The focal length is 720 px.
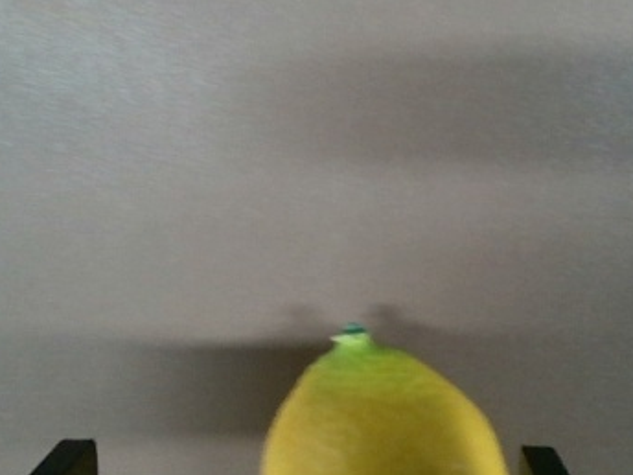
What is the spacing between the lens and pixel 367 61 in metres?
0.188

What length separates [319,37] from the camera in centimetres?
18.7

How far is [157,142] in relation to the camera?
19.4 centimetres

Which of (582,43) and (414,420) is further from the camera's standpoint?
(582,43)

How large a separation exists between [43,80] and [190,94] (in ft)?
0.129

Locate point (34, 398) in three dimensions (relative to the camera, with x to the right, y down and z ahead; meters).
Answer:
(-0.081, 0.046, 0.211)

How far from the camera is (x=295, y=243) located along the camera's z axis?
19.9 centimetres

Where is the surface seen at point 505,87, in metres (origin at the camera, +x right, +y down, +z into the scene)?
(0.051, -0.040, 0.188)

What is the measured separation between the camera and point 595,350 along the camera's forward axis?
20.2 cm

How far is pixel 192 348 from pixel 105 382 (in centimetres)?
2.7

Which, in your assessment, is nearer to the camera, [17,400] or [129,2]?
[129,2]

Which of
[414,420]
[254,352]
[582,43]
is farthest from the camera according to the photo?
[254,352]

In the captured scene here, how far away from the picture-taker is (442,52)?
0.612 feet

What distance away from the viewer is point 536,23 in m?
0.184

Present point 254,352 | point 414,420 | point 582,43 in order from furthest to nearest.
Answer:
point 254,352 > point 582,43 > point 414,420

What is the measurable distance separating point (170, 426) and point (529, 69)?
143mm

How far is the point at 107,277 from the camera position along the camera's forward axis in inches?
7.98

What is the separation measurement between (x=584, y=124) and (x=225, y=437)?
0.135 metres

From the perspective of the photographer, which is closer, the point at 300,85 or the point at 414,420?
the point at 414,420

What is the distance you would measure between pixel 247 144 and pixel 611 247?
0.105 meters

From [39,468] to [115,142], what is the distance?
0.292 feet

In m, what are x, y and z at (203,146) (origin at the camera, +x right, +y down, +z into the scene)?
(-0.030, -0.025, 0.194)

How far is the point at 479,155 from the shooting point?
0.192 metres
